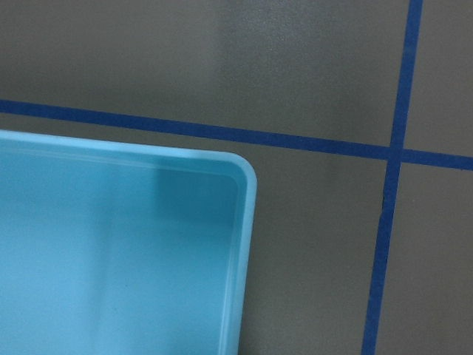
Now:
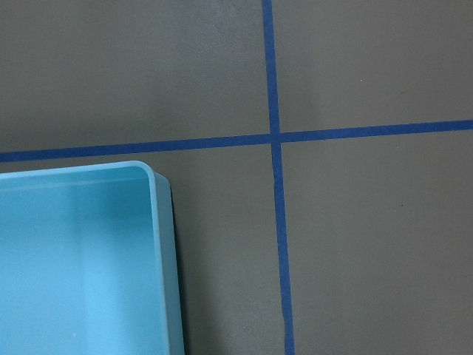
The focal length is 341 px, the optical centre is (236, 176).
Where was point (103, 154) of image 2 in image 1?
[160, 130]
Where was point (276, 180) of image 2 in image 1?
[384, 211]
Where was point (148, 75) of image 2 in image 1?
[240, 37]
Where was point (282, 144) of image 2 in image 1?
[403, 164]
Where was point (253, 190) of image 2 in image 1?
[350, 218]
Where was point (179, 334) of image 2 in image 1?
out of view
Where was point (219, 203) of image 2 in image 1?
[301, 226]
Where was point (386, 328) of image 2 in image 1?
out of view
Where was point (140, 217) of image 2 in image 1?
[192, 224]
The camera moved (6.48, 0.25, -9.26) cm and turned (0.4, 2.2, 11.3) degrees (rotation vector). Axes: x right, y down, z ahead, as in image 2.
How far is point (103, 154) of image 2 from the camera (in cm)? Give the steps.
Same point in image 1: (160, 130)
Lens distortion: small
Corrected for the turn = (160, 130) rotated by (-0.4, -2.2, -11.3) degrees = (139, 149)
Parallax in x = 139 - 103 = 36 px
Pixels from centre = 139 - 236 = -97 px
Depth = (focal length * move right - pixels from centre * move ahead) / parallax = (341 * 6.48 - (-97) * (-9.26)) / 36 = (2209.68 - 898.22) / 36 = 1311.46 / 36 = 36.4 cm
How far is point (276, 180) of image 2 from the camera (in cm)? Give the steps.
Same point in image 1: (384, 211)
Lens distortion: small
Corrected for the turn = (384, 211) rotated by (-0.4, -2.2, -11.3) degrees = (373, 185)
Parallax in x = 373 - 276 = 97 px
Pixels from centre = 373 - 236 = 137 px
Depth = (focal length * move right - pixels from centre * move ahead) / parallax = (341 * 6.48 - 137 * (-9.26)) / 97 = (2209.68 - (-1268.62)) / 97 = 3478.3 / 97 = 35.9 cm
